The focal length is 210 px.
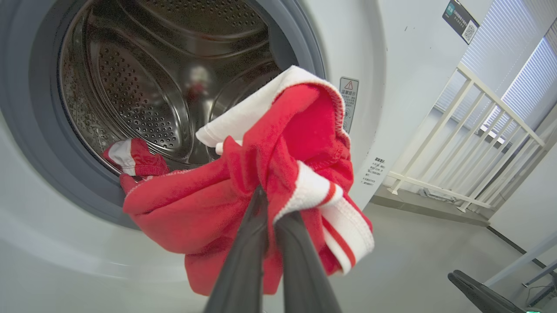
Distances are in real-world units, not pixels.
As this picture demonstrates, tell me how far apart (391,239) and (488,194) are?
1.225m

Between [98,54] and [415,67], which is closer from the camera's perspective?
[415,67]

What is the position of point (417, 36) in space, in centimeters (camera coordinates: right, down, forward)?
(15.4, -12.9, 22.8)

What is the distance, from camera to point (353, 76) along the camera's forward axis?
247mm

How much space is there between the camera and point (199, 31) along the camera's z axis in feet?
1.426

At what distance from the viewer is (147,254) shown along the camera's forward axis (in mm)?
285

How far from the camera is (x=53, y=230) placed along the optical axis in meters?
0.229

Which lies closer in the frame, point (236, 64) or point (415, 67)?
point (415, 67)

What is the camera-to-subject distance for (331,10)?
8.12 inches

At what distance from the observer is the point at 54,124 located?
211mm

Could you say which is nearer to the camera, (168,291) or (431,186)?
(168,291)

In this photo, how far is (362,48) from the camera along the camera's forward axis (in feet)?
0.756

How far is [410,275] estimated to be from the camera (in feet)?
2.887

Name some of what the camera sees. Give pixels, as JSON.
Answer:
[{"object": "drum", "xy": [143, 78]}]

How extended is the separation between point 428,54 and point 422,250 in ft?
4.008

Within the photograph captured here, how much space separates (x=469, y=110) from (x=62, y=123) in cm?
170.2

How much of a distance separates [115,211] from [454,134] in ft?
5.490

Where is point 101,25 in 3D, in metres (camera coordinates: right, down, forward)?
(-0.316, -0.228, 0.361)
